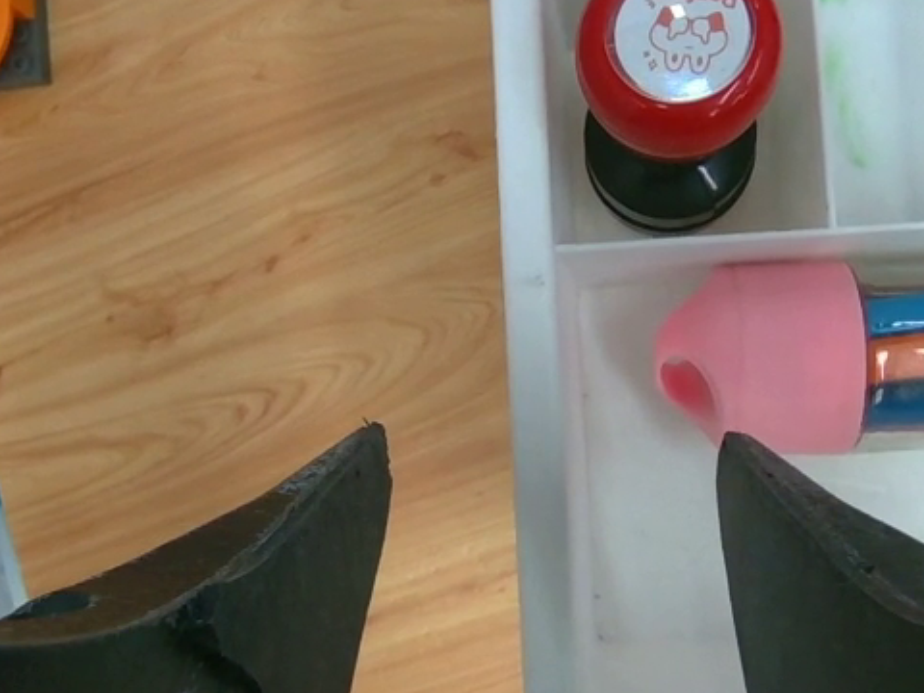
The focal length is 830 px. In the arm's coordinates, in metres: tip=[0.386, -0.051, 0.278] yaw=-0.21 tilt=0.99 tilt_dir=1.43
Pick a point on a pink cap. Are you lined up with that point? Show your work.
Pink cap: at (763, 341)
Where the gripper would land, going straight down: (554, 443)
Gap right in the image ≈ 0.040 m
Gap up in the image ≈ 0.021 m
Image right, in the arm's axes = (cos(yaw), sin(yaw)) = (cos(-0.21), sin(-0.21)) = (0.978, -0.208)
Image up, in the arm's axes = (-sin(yaw), cos(yaw)) = (0.208, 0.978)
Move = gap right * image right + gap up * image up = 0.040 * (0.978, -0.208) + 0.021 * (0.208, 0.978) = (0.043, 0.012) m
Target = tip + move = (0.386, -0.051) + (0.043, 0.012) = (0.429, -0.039) m
Distance to move = sqrt(0.043^2 + 0.012^2) = 0.045 m
Lined up (within 0.02 m)? 0.045 >= 0.02, so no
